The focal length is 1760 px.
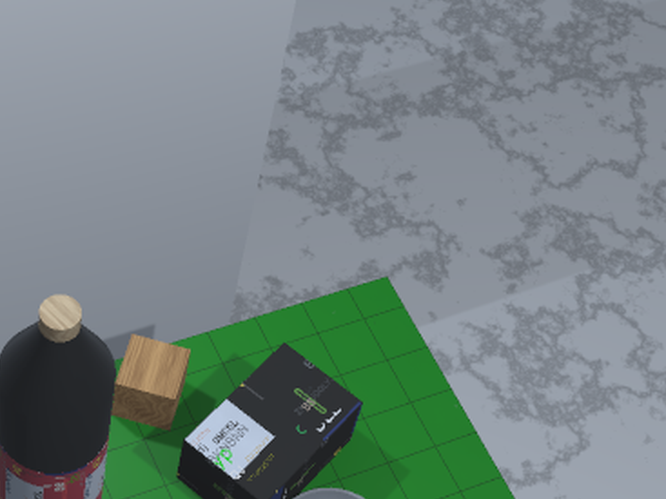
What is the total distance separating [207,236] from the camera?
2.007 meters

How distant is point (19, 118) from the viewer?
5.523 feet

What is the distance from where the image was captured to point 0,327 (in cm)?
196.4

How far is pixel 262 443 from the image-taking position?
147.8cm

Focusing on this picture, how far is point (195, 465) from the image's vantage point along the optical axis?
1483 mm

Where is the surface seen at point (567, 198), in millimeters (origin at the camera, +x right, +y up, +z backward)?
(348, 76, -2635)

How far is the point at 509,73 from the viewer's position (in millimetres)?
2767

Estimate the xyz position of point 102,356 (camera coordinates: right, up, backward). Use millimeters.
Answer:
(-169, -79, -1283)

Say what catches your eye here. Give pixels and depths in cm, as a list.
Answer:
- block (149, 381): 151.1 cm
- bottle (51, 429): 127.6 cm

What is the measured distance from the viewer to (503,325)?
2479mm

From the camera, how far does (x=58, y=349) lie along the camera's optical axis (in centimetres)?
124.2
